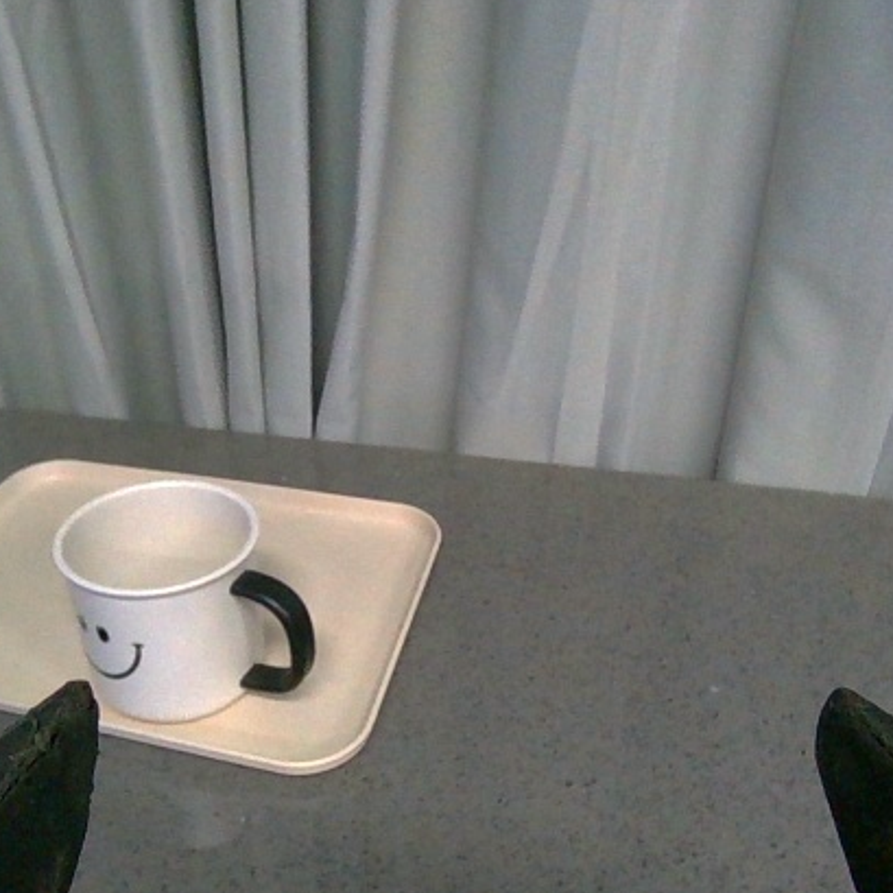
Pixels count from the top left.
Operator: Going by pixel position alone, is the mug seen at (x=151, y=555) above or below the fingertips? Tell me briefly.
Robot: In the camera image, the mug seen at (x=151, y=555) is above the fingertips.
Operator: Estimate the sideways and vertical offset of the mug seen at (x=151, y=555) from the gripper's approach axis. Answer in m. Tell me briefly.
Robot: Move the gripper 0.137 m left and 0.184 m down.
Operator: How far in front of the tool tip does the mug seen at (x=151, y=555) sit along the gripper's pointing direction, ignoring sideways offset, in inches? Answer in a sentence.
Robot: The fingertips would come level with the mug seen at (x=151, y=555) after a forward move of 12.6 in.
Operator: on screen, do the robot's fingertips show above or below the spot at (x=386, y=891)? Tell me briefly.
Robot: The robot's fingertips appear above the spot at (x=386, y=891) in the image.
